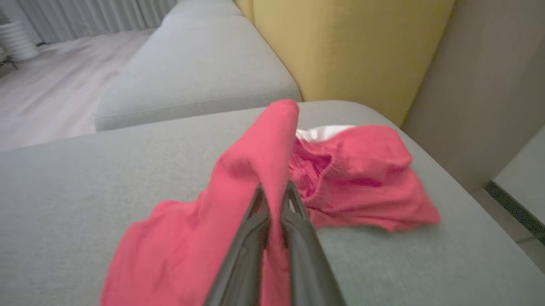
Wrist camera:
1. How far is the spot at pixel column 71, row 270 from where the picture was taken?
Roughly 18.8 centimetres.
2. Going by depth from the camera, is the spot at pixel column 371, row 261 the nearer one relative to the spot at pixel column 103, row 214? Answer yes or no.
Yes.
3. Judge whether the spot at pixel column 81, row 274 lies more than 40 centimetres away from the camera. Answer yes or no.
No.
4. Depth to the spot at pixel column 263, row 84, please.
Roughly 56.0 centimetres.
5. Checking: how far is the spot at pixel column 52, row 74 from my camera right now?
Roughly 177.2 centimetres.
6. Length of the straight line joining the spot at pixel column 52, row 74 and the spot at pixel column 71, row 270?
Roughly 257.6 centimetres.
